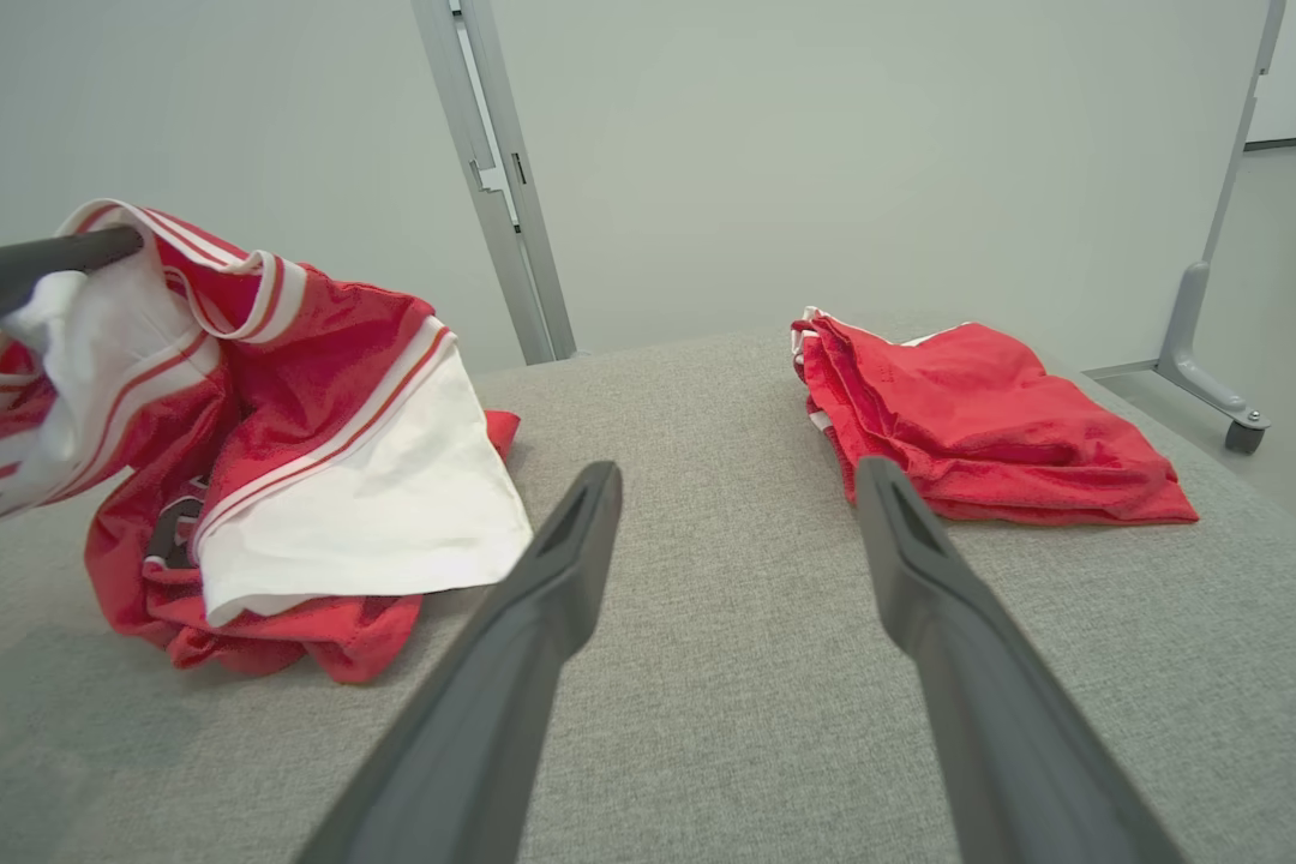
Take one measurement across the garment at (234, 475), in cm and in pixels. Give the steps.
True span ≈ 17.5 cm
Edge pixels: (134, 634), (357, 283)
Span in the image = √((357 − 134)² + (634 − 283)²) = 416 px
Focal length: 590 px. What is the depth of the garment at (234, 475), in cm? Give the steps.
Distance from the camera = focal length × true span ÷ span in the image = 590 × 17.5 ÷ 416 = 24.8 cm
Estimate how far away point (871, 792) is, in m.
0.188
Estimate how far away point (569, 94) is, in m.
0.682
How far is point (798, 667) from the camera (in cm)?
22.4
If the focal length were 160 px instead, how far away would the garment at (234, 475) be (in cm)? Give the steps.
Distance from the camera = focal length × true span ÷ span in the image = 160 × 17.5 ÷ 416 = 6.7 cm
